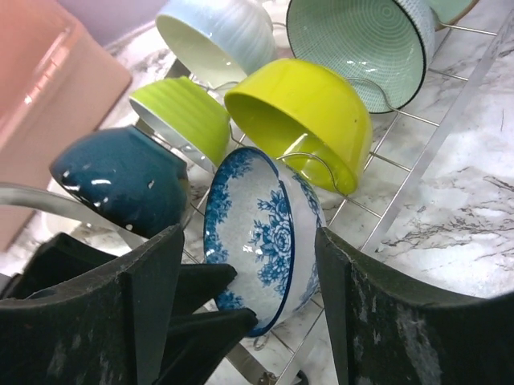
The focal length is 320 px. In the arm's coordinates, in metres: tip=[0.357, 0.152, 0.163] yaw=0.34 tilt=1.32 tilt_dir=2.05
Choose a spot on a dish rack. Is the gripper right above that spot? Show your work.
Dish rack: pixel (242, 358)
Spot straight below the gripper: (339, 278)
Offset right in the image ≈ -0.057 m
Offset up in the image ≈ -0.059 m
Image right, in the arm's axes = (cos(yaw), sin(yaw)) = (cos(0.34), sin(0.34)) = (0.943, 0.333)
Image up, in the arm's axes = (-sin(yaw), cos(yaw)) = (-0.333, 0.943)
Move = offset right × image right + offset up × image up = -0.057 × (0.943, 0.333) + (-0.059) × (-0.333, 0.943) = (-0.034, -0.075) m
Goal = tip + move = (0.357, 0.152) + (-0.034, -0.075) = (0.323, 0.077) m
Length of the move = √((-0.034)² + (-0.075)²) = 0.082 m
Lined up (within 0.02 m)? 0.082 ≥ 0.02, so no
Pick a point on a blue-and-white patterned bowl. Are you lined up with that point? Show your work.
Blue-and-white patterned bowl: pixel (265, 216)
Spot straight below the gripper: (339, 278)
Offset right in the image ≈ -0.030 m
Offset up in the image ≈ 0.038 m
Image right, in the arm's axes = (cos(yaw), sin(yaw)) = (cos(0.34), sin(0.34)) = (0.943, 0.333)
Image up, in the arm's axes = (-sin(yaw), cos(yaw)) = (-0.333, 0.943)
Move = offset right × image right + offset up × image up = -0.030 × (0.943, 0.333) + 0.038 × (-0.333, 0.943) = (-0.041, 0.026) m
Goal = tip + move = (0.357, 0.152) + (-0.041, 0.026) = (0.316, 0.178) m
Length of the move = √((-0.041)² + 0.026²) = 0.049 m
Lined up (within 0.02 m)? 0.049 ≥ 0.02, so no
